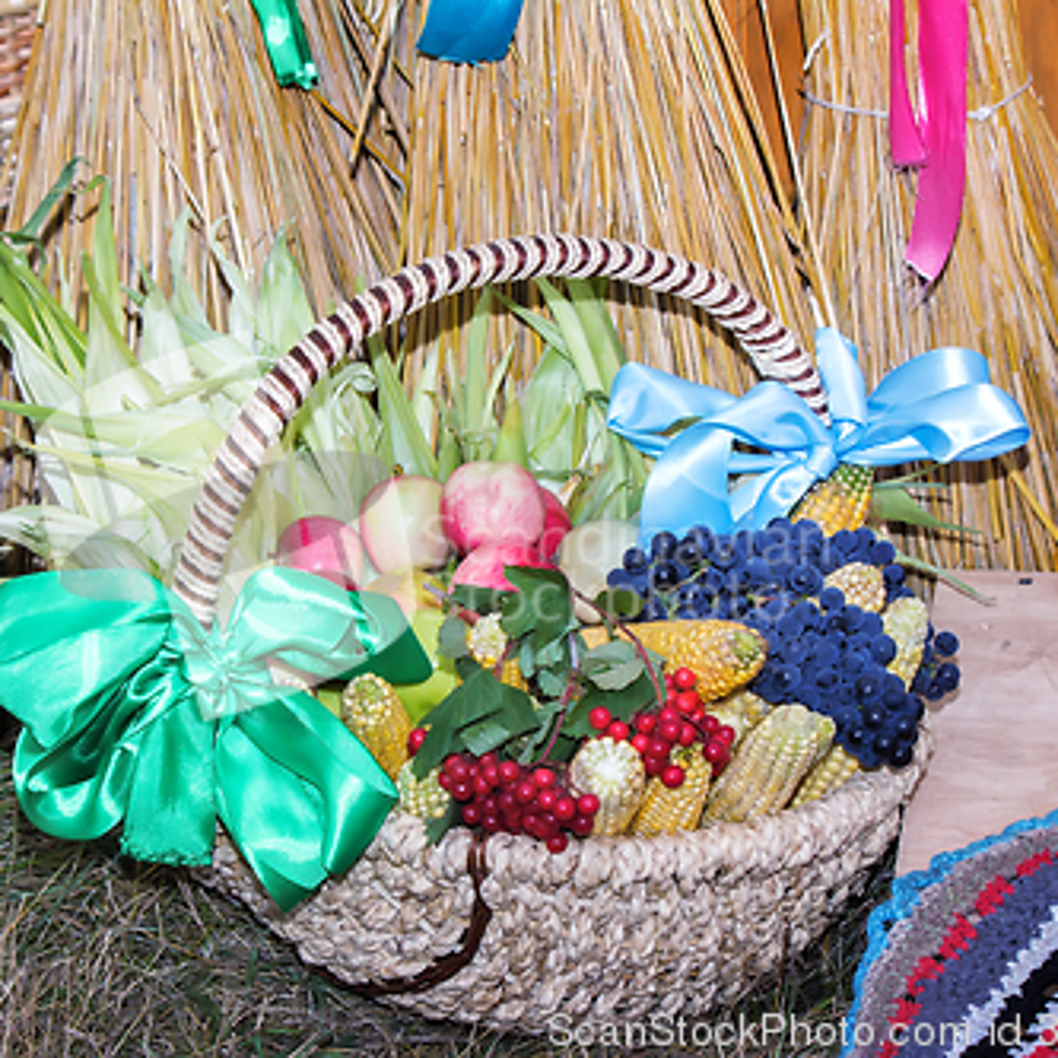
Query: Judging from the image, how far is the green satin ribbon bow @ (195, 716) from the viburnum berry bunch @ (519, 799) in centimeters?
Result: 21.5
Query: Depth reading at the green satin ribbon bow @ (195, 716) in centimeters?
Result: 120.4
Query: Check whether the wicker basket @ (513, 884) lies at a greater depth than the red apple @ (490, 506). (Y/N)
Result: N.
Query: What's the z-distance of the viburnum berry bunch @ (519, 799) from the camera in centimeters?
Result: 113.5
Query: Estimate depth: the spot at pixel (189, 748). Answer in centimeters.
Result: 120.0
